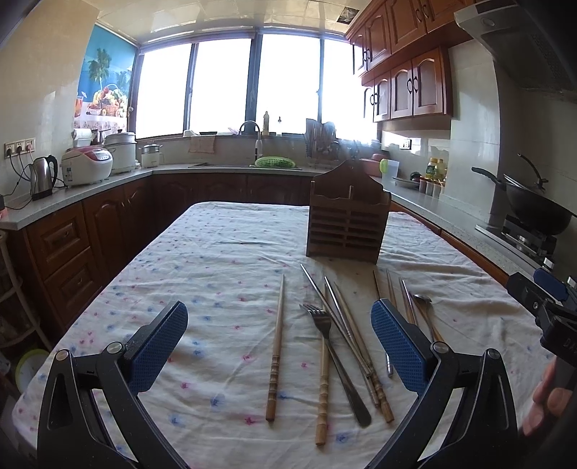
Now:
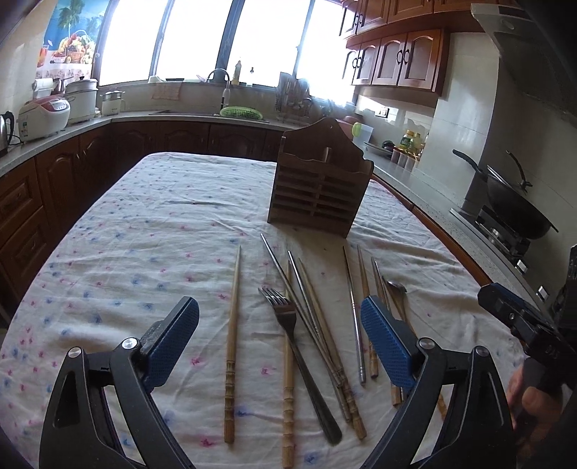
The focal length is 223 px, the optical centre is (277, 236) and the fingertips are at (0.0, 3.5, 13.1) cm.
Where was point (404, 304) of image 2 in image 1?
[429, 312]
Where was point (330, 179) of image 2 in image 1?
[356, 213]
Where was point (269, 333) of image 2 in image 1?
[309, 337]
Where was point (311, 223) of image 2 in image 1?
[344, 254]
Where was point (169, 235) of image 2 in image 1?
[222, 267]
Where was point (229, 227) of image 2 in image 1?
[274, 261]
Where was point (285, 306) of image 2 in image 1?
[322, 317]
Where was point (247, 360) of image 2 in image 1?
[289, 357]
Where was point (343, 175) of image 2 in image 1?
[366, 208]
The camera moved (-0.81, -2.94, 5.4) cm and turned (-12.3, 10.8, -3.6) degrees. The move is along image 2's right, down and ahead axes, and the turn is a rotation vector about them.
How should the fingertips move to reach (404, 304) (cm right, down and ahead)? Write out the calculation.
Same point in image 1: (429, 312)
Lens distortion: too large to triangulate
Depth: about 25.8 cm
Right of the camera: about 17.3 cm
Down from the camera: about 9.2 cm
Offset = (right, down, depth) - fingertips = (17.3, 9.2, 25.8) - (0.0, 3.5, 13.1) = (17.3, 5.7, 12.7) cm
Would closing now pinch that exact spot? no
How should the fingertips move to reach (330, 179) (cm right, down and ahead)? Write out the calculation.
Same point in image 1: (356, 213)
Lens distortion: too large to triangulate
Depth: about 32.1 cm
Right of the camera: about 8.0 cm
Down from the camera: about -8.6 cm
Offset = (right, down, depth) - fingertips = (8.0, -8.6, 32.1) - (0.0, 3.5, 13.1) = (8.0, -12.1, 19.0) cm
Would closing now pinch that exact spot? no
